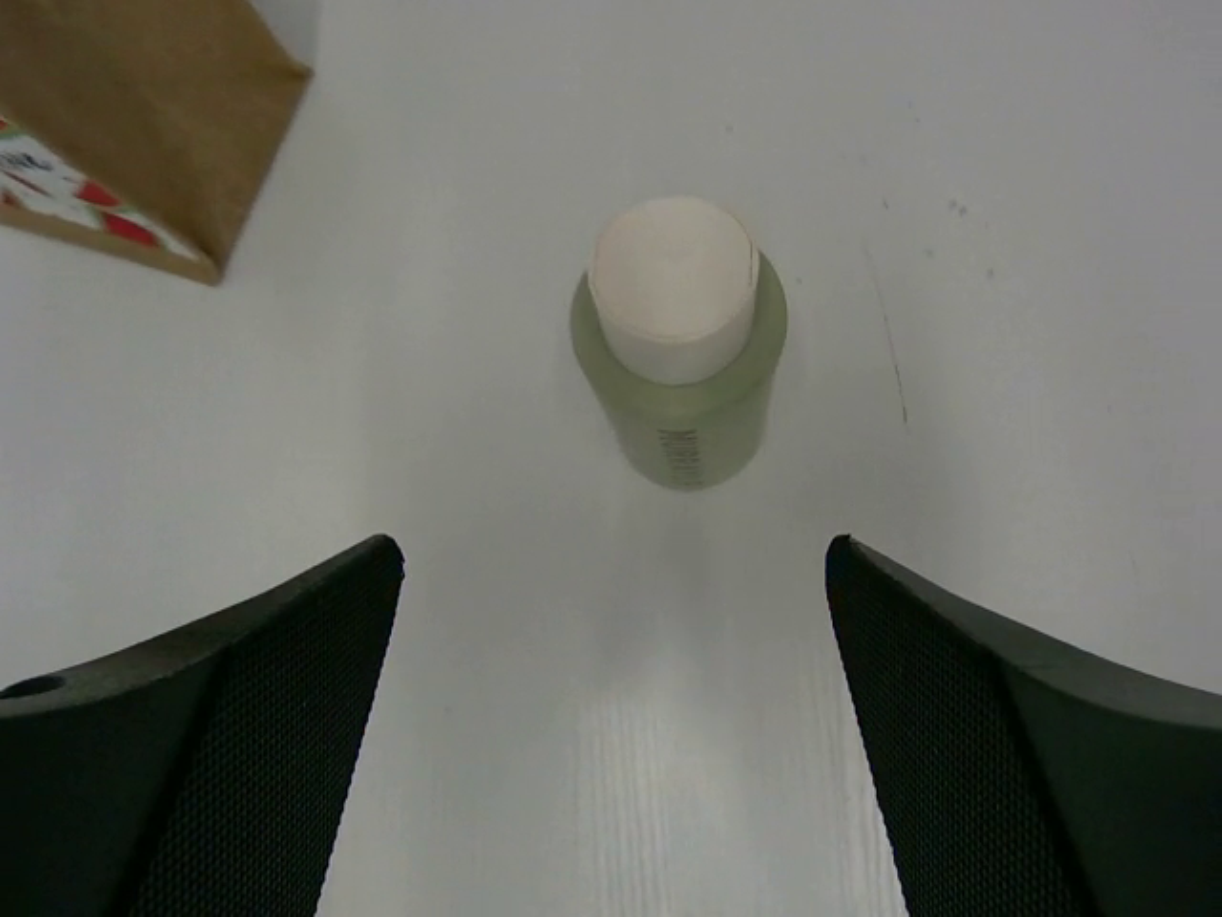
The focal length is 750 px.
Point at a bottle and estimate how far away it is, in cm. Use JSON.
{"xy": [680, 316], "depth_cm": 19.8}
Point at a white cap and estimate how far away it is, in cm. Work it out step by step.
Location: (676, 262)
Edge pixels: (660, 383), (683, 197)
Size in pixels = √((683 - 660)² + (383 - 197)²) = 187 px
Actual size ≈ 5.2 cm
Depth = focal length × actual size / size in pixels = 750 × 5.2 / 187 = 20.9 cm
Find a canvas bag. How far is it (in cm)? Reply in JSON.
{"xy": [146, 109], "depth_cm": 33.9}
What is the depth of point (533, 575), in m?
0.343
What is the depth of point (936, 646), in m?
0.098
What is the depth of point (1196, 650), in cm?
30.5
